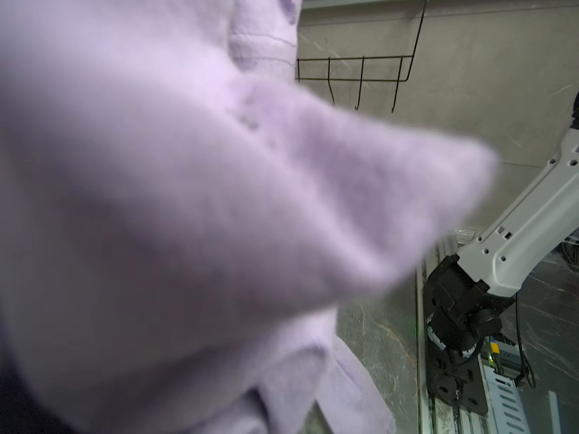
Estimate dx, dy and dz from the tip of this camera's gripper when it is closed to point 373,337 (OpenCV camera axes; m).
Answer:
(0.155, 0.152, 0.354)

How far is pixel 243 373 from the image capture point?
0.211 feet

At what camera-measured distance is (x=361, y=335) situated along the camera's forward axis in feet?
1.486

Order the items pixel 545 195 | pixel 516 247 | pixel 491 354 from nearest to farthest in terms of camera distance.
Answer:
pixel 545 195 < pixel 516 247 < pixel 491 354

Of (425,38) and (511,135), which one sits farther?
(511,135)

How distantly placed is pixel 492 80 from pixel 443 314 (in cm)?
42.6

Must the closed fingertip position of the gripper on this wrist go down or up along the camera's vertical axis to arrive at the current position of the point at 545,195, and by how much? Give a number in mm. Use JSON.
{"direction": "up", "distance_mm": 69}

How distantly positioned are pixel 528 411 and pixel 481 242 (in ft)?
0.817

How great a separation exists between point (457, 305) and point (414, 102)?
39.8 cm

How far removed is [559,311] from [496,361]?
179mm

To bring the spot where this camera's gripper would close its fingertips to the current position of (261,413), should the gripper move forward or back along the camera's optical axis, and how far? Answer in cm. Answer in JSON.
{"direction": "back", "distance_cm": 3.4}

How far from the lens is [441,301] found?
361 mm

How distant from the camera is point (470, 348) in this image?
40.3 cm

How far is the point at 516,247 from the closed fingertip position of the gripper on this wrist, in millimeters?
332

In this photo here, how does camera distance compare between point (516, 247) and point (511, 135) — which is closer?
point (516, 247)

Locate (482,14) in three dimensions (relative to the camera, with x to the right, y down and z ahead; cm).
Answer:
(33.6, -33.2, 43.6)

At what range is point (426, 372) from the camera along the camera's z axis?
403 mm

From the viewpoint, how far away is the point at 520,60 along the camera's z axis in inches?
17.92

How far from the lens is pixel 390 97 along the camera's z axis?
1.787 feet

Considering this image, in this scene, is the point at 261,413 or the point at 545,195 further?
the point at 545,195

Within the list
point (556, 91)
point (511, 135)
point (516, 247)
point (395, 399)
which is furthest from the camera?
point (511, 135)

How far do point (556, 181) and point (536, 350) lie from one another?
0.317 m

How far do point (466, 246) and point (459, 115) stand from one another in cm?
33.1

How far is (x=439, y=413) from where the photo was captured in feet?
1.197

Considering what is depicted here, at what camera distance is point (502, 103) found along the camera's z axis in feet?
1.629

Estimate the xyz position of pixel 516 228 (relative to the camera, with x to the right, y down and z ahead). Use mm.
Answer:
(253, 11, 289)

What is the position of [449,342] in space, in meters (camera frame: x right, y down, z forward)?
(0.250, 0.184, 0.404)
